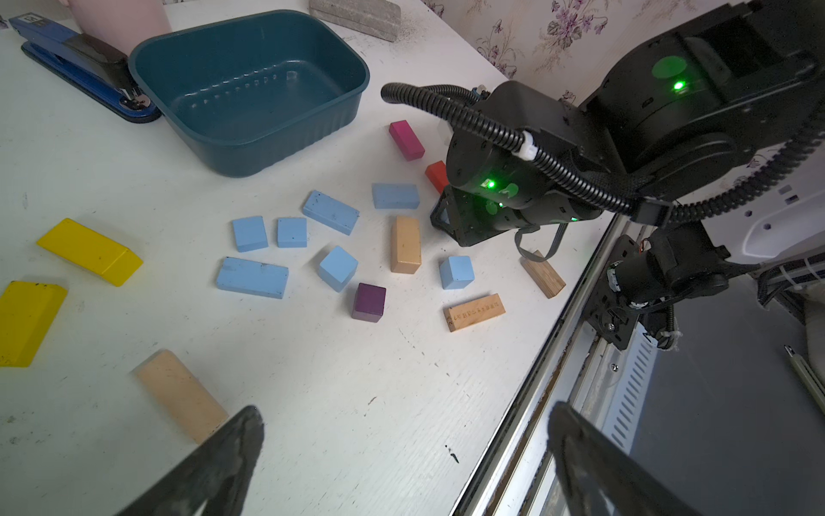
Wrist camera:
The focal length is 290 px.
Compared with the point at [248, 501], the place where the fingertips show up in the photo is higher.
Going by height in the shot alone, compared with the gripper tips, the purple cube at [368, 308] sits higher.
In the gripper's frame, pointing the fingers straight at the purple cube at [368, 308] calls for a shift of 0.041 metres left and 0.093 metres down.
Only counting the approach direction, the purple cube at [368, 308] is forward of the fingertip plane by 0.178 metres.
